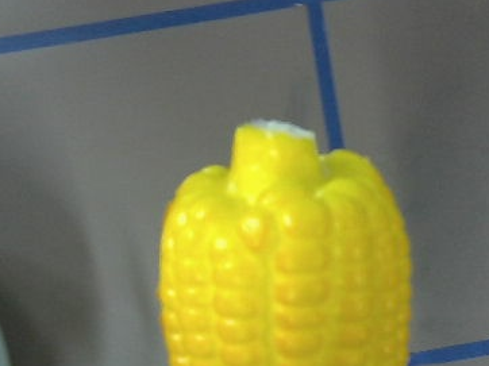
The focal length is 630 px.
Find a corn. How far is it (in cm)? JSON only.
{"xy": [284, 253], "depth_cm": 9.9}
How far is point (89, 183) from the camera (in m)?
0.390
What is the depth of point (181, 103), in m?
0.388
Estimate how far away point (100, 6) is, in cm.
38.3
